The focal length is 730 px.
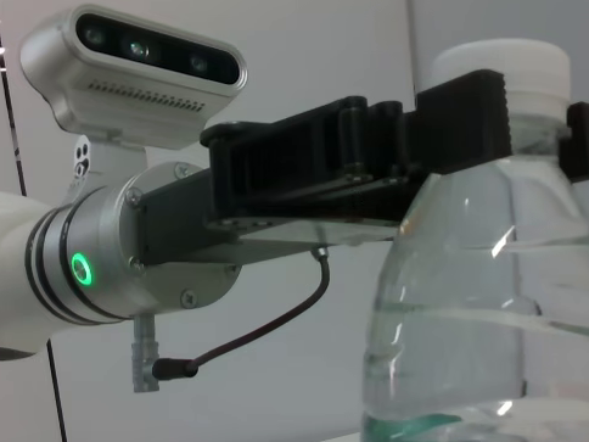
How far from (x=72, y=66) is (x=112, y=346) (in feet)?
1.74

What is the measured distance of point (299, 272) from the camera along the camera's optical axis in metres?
0.77

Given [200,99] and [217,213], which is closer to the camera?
[217,213]

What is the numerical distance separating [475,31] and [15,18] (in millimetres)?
414

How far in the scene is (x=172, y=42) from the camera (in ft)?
0.86

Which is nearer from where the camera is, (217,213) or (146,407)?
(217,213)

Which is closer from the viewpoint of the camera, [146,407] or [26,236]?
[26,236]

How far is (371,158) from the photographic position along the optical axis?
0.13 metres

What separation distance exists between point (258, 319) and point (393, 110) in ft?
2.14

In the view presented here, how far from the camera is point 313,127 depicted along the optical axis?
0.426 ft

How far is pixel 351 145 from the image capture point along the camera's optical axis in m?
0.12

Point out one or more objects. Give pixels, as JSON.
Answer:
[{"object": "bottle", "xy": [493, 354]}]

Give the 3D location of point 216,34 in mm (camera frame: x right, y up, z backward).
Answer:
(-77, 182, -728)

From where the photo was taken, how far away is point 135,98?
26.1 centimetres

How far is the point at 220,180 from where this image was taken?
0.14 meters

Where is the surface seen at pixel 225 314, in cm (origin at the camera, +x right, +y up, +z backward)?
(-7.1, -9.7, -75.6)

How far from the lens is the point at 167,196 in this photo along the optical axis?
0.651 ft

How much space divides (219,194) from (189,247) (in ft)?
0.16
